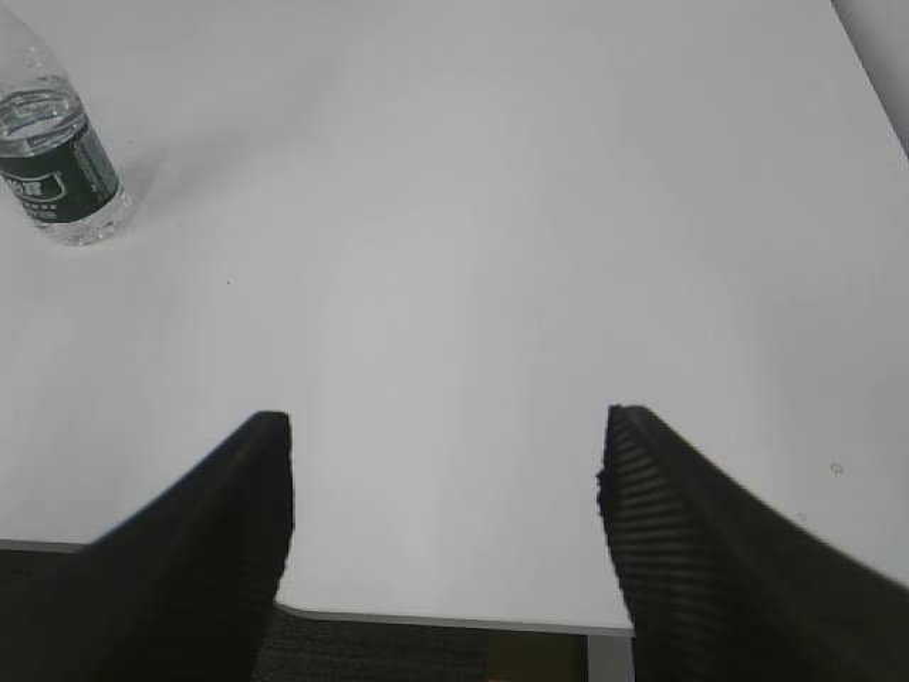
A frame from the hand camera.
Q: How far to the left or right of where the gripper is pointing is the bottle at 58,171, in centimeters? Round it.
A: left: 21 cm
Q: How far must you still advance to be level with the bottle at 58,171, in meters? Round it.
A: 0.30 m
